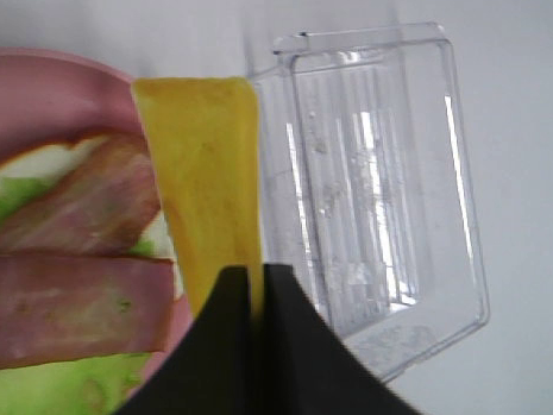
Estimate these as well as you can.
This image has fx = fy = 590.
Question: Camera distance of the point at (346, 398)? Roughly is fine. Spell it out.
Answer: eight centimetres

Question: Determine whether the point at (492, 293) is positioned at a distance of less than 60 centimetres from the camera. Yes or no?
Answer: yes

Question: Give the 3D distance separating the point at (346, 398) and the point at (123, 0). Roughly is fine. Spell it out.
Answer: twenty-six centimetres

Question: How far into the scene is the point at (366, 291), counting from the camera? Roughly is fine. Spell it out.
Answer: thirty-nine centimetres

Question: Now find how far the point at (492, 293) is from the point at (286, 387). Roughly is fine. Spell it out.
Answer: forty-four centimetres

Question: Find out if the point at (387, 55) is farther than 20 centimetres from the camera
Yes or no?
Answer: yes

